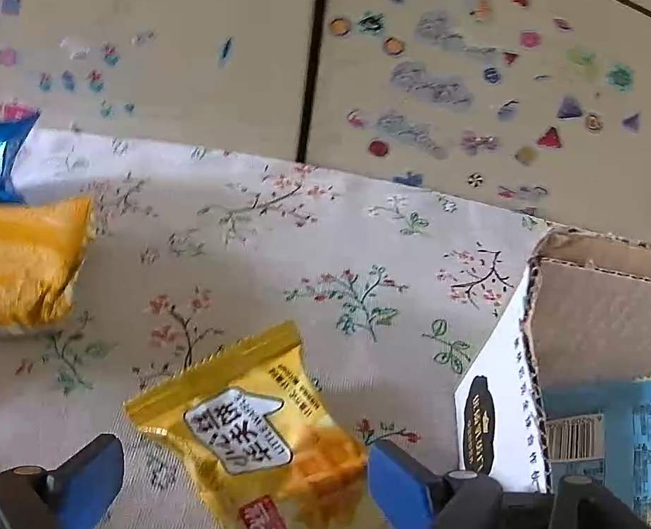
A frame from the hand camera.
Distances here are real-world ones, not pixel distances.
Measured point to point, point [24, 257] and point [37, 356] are 0.041 meters apart.
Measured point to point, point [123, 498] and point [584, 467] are 0.154 meters apart.
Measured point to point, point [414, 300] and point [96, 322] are 0.142 meters apart.
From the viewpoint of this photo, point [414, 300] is 0.240 meters away.
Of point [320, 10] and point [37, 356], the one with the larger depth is point [320, 10].
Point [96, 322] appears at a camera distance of 0.202 meters.
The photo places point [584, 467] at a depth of 0.147 meters.
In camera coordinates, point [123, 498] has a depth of 0.152 meters.
